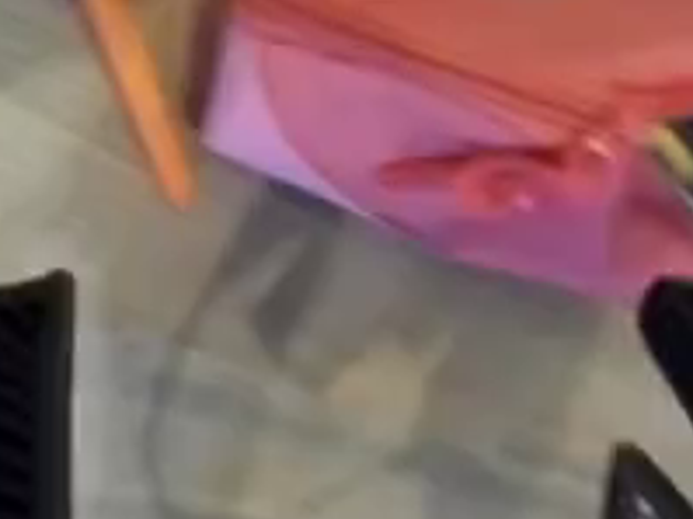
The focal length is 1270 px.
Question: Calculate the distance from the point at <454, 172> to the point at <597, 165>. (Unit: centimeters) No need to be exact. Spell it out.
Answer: Three centimetres

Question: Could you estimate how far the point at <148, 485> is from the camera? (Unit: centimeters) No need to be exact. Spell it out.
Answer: Forty-two centimetres

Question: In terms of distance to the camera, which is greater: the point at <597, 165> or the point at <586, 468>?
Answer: The point at <586, 468>

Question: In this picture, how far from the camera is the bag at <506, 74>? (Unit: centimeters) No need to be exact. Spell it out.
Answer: Twenty-nine centimetres

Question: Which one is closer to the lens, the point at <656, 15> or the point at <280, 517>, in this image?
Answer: The point at <656, 15>

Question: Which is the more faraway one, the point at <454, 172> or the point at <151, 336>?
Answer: The point at <151, 336>

